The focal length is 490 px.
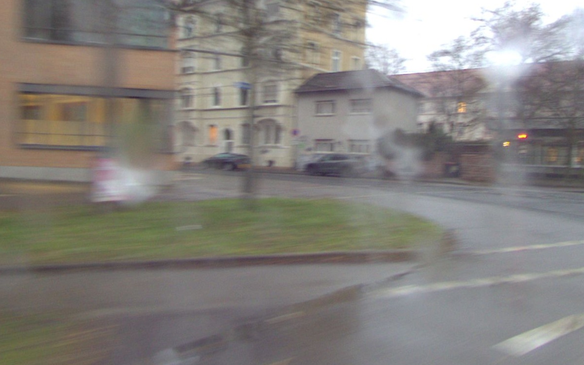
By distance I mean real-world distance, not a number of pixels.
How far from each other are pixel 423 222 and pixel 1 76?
14.6 metres

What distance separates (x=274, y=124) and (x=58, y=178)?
90.4 feet

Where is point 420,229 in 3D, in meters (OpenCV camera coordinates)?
(2.44, 0.86, 9.30)

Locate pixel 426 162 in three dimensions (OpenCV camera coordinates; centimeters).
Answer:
(951, -136, 3450)

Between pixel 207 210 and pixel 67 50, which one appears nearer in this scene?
pixel 207 210

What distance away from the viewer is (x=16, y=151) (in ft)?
54.3

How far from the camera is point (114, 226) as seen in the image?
27.6 feet

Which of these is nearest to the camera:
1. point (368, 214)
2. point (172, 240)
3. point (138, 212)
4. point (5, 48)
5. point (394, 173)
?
point (172, 240)

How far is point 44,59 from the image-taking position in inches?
649

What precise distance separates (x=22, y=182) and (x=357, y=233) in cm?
1221

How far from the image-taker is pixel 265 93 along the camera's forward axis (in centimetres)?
4309

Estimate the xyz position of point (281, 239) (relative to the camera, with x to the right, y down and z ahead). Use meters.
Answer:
(-0.16, 0.86, 7.63)

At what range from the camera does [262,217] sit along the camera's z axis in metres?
9.43

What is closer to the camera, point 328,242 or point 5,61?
point 328,242

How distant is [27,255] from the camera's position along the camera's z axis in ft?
20.4

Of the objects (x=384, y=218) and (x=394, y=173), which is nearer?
(x=384, y=218)

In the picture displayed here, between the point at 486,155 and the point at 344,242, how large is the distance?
27.1 meters

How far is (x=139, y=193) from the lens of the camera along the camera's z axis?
1473 centimetres

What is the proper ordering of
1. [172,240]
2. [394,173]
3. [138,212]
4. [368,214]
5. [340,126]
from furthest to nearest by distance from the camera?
[340,126]
[394,173]
[368,214]
[138,212]
[172,240]

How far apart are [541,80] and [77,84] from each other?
32073 mm

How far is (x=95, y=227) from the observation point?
8.20 metres

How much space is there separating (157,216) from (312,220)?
3118mm

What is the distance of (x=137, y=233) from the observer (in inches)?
303
